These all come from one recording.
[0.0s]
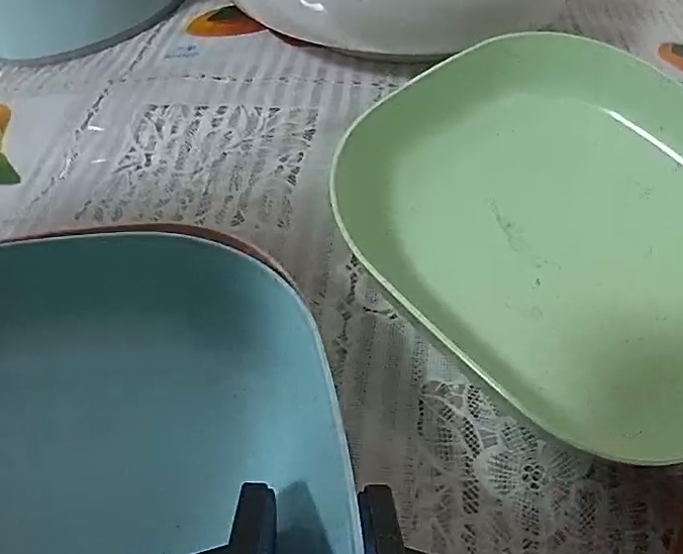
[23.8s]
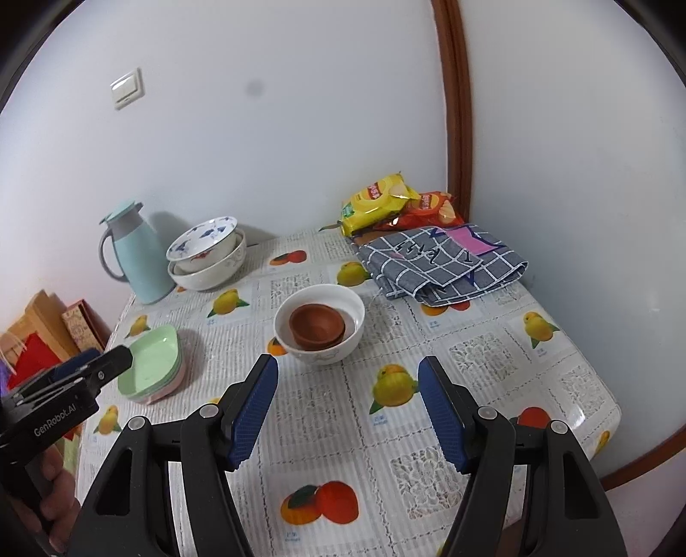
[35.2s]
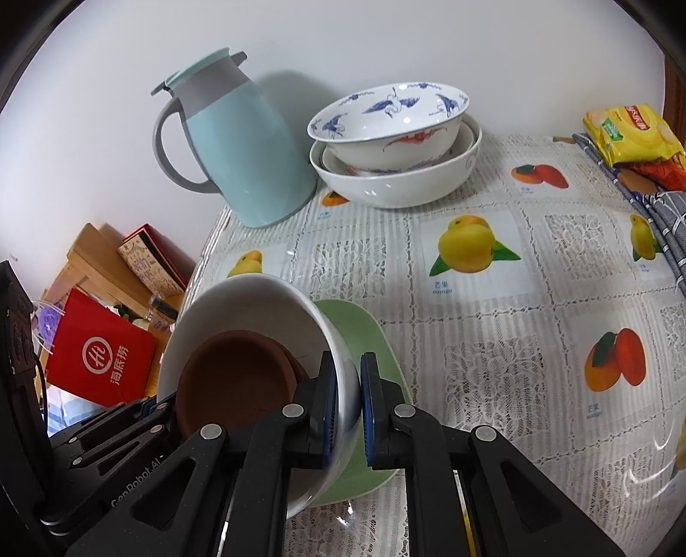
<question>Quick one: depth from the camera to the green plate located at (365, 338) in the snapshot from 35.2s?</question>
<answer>0.168 m.</answer>
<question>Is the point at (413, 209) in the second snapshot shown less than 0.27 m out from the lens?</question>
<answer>no</answer>
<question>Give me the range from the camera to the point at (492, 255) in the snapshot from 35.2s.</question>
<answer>The depth is 0.209 m.</answer>
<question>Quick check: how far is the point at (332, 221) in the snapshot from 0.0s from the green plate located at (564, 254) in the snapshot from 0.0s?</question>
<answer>Roughly 0.076 m.</answer>
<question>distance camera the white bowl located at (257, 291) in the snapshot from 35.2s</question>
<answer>0.132 m, roughly.</answer>
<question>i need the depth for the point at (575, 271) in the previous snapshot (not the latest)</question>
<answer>Depth: 0.372 m.</answer>
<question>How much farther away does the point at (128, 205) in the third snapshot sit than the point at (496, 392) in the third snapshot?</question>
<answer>Estimated 0.288 m.</answer>
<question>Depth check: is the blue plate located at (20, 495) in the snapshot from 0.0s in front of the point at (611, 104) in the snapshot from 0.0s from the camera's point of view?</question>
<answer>yes</answer>
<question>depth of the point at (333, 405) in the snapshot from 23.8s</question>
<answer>Its depth is about 0.301 m.</answer>
